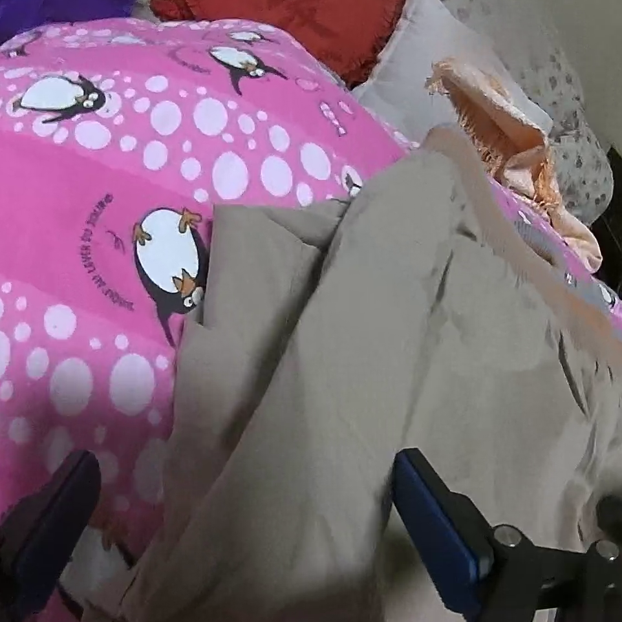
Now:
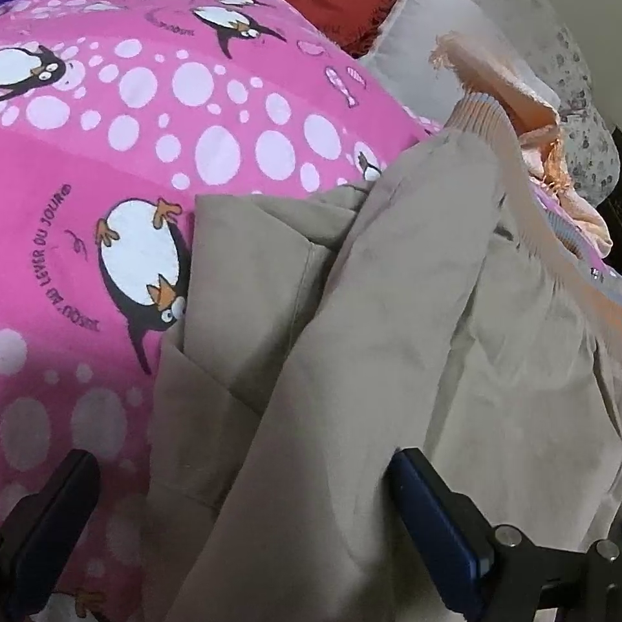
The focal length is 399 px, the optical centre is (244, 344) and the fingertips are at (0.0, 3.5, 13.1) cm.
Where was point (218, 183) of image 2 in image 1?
[231, 197]
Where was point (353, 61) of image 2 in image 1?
[346, 94]
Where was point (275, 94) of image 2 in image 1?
[277, 125]
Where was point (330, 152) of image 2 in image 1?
[321, 174]
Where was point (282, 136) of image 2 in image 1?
[282, 161]
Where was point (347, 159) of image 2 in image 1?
[335, 179]
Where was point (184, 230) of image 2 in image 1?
[203, 234]
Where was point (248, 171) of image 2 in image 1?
[255, 188]
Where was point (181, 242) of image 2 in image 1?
[200, 243]
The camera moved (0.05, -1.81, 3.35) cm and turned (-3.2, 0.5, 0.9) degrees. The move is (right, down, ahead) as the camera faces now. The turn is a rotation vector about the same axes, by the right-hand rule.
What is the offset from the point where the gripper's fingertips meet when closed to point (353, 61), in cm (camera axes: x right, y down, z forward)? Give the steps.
In image 1: (346, 94)
Lens distortion: too large to triangulate
Depth by eye ≈ 17.9 cm
Right of the camera ≈ 6.2 cm
Down from the camera ≈ -16.1 cm
Offset = (right, down, depth) − fingertips = (6.2, -16.1, 17.9) − (0.0, 3.5, 13.1) = (6.2, -19.6, 4.8) cm
Between the fingers? no
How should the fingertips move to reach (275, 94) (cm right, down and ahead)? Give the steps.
In image 1: (277, 125)
Lens distortion: too large to triangulate
Depth by eye ≈ 14.7 cm
Right of the camera ≈ 1.4 cm
Down from the camera ≈ -10.8 cm
Offset = (right, down, depth) − fingertips = (1.4, -10.8, 14.7) − (0.0, 3.5, 13.1) = (1.4, -14.3, 1.6) cm
Between the fingers? no
